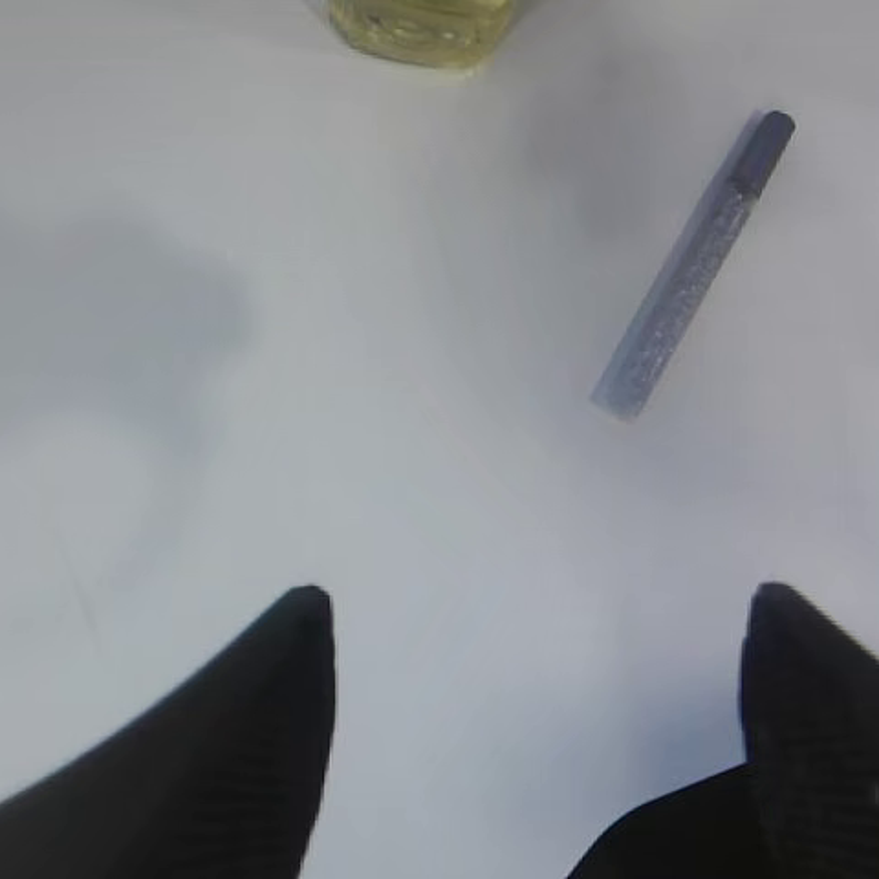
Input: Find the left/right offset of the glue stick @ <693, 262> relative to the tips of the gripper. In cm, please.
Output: 5.9 right
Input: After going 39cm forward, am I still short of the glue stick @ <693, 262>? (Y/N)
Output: N
